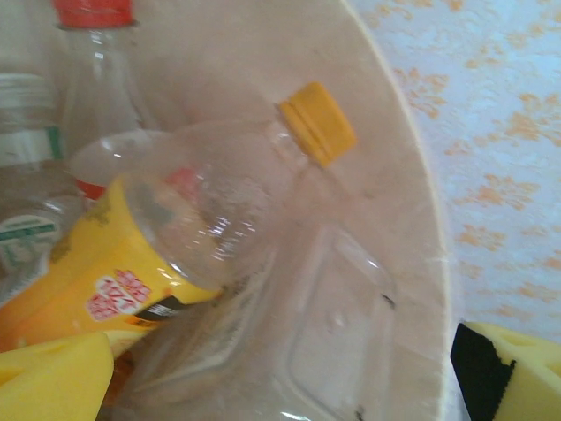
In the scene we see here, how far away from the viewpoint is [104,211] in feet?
0.40

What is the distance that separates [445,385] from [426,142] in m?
0.25

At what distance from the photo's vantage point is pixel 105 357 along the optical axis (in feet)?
0.29

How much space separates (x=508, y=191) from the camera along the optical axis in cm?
33.5

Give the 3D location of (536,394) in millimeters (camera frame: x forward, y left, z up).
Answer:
(63, -46, -33)

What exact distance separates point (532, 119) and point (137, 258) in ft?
0.96

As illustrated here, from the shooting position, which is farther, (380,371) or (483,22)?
(483,22)

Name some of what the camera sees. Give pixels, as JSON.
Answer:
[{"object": "yellow-labelled bottle", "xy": [200, 237]}]

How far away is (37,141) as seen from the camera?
0.19 metres

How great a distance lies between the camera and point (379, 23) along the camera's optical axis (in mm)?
247

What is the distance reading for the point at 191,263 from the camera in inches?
5.10

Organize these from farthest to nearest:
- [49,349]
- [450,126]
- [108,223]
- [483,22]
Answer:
[450,126] > [483,22] > [108,223] > [49,349]

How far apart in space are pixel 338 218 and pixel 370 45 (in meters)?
0.08

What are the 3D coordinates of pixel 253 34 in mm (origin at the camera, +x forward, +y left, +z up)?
(160, 12, 81)

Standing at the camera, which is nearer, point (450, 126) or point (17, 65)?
point (17, 65)

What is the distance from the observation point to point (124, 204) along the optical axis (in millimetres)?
121

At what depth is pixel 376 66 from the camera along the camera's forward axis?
0.467 feet

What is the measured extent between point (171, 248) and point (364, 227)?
0.09 m
